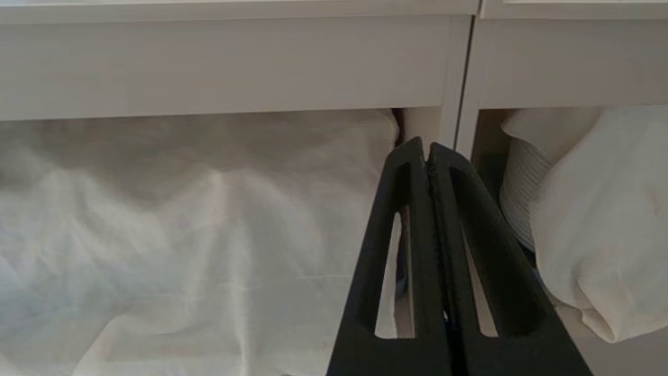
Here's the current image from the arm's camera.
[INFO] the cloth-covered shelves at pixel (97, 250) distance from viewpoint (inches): 29
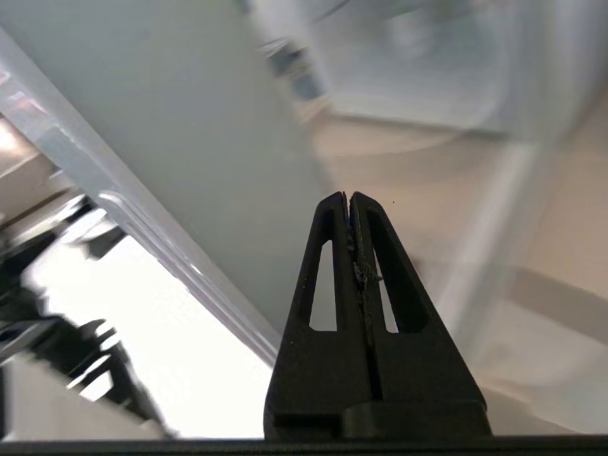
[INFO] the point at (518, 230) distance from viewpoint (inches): 17
